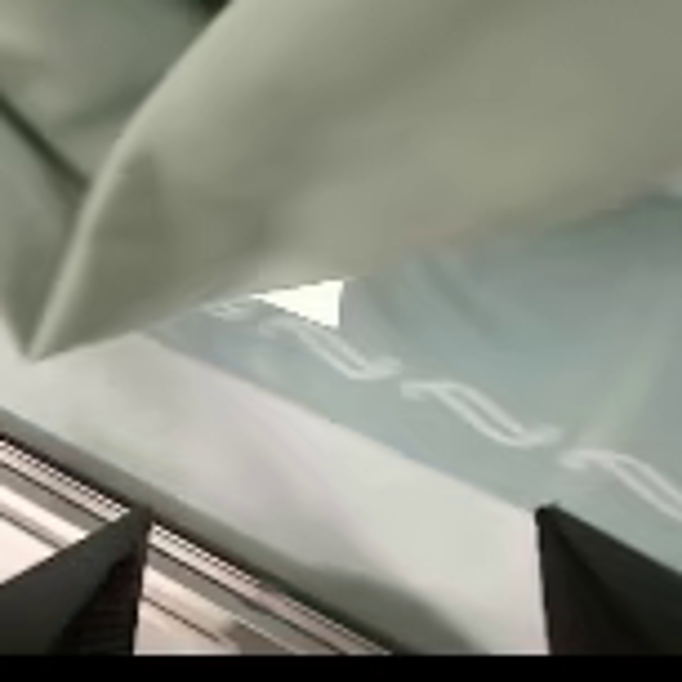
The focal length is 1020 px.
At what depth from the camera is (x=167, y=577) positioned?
317 millimetres

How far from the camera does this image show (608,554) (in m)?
0.17

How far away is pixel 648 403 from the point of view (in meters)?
0.20

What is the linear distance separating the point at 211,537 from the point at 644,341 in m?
0.15

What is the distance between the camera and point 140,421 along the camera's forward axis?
0.29m

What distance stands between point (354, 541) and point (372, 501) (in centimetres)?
1.6

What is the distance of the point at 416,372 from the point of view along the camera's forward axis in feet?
0.74

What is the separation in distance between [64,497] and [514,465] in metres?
0.17

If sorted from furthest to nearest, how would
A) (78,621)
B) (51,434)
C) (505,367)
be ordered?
1. (51,434)
2. (505,367)
3. (78,621)

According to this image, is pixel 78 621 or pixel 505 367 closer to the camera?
pixel 78 621

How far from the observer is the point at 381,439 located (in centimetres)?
24.2

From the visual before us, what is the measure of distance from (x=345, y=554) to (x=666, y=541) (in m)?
0.09

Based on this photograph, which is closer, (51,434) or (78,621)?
(78,621)

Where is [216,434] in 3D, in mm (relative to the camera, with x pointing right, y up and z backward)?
(-34, -25, -275)

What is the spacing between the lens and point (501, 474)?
8.94 inches

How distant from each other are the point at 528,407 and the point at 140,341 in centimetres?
11.1

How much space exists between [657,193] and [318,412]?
4.08 inches

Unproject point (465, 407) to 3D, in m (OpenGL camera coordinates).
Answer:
(0.027, -0.015, -0.224)

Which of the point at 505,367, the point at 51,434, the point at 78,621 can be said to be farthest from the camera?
the point at 51,434

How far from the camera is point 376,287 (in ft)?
0.73

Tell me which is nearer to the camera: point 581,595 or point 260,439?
point 581,595

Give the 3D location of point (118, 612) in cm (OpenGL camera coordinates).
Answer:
(-3.8, -4.6, -17.4)

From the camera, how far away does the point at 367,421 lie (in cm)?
24.2
